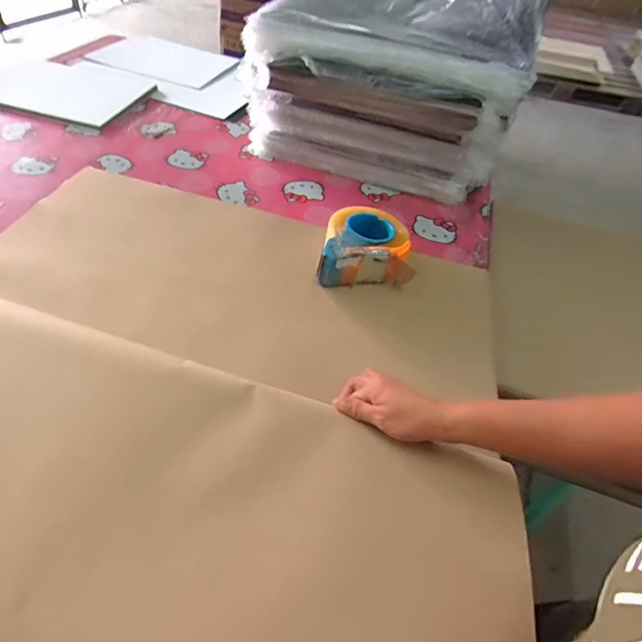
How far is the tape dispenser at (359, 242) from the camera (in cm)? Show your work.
Edges: (316, 270), (414, 270)
Real span ≈ 15.8 cm
Span in the image = 414 - 316 = 98 px
Focal length ≈ 430 px
Depth = focal length * real span / span in the image = 430 * 15.8 / 98 = 69.3 cm
